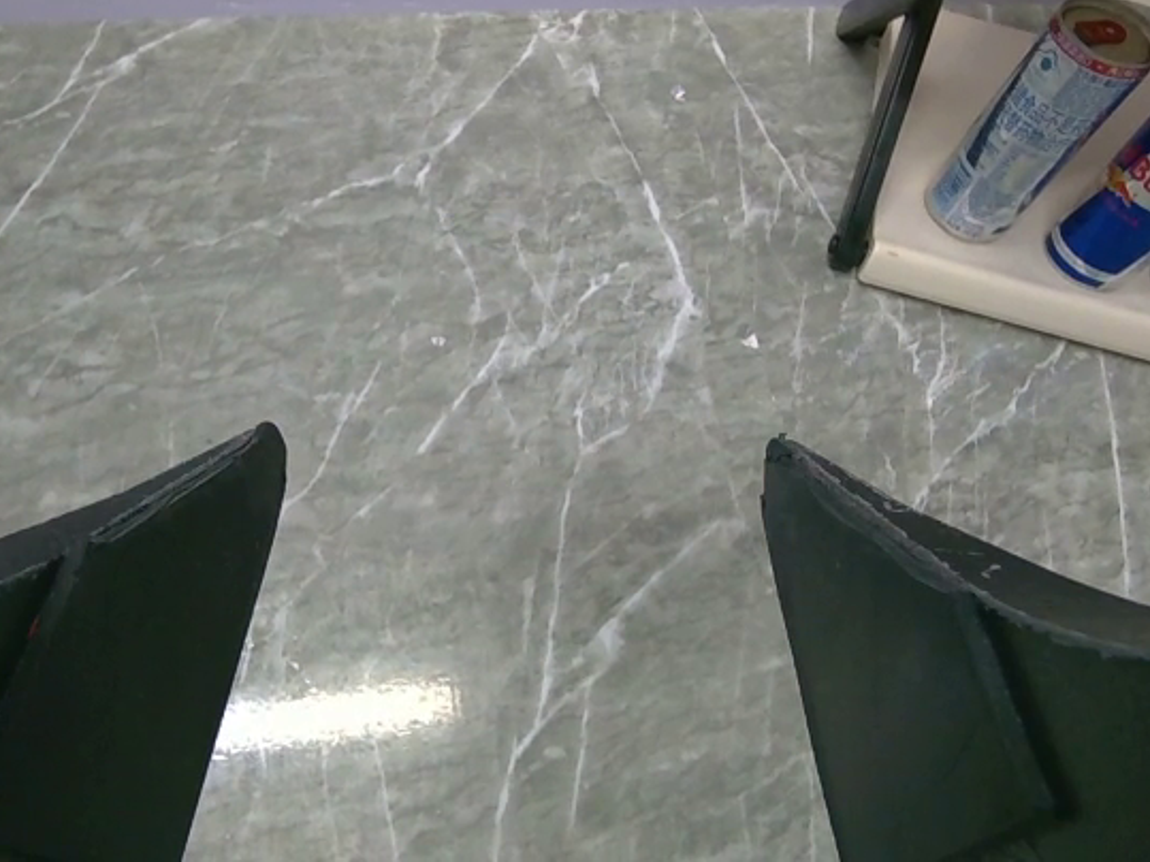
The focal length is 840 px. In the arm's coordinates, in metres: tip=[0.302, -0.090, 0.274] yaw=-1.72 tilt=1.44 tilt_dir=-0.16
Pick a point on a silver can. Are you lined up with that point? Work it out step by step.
Silver can: at (1095, 52)
Going straight down, the gripper lands at: (479, 707)
Gap right in the picture ≈ 0.266 m
Gap up in the picture ≈ 0.268 m
Picture right, in the arm's axes = (cos(yaw), sin(yaw)) = (cos(-1.72), sin(-1.72)) = (-0.149, -0.989)
Picture up, in the arm's axes = (-sin(yaw), cos(yaw)) = (0.989, -0.149)
Move = gap right * picture right + gap up * picture up = 0.266 * (-0.149, -0.989) + 0.268 * (0.989, -0.149) = (0.225, -0.303) m
Target = tip + move = (0.302, -0.090) + (0.225, -0.303) = (0.527, -0.393) m
Length of the move = sqrt(0.225^2 + (-0.303)^2) = 0.377 m
Lined up (within 0.02 m)? 0.377 >= 0.02, so no
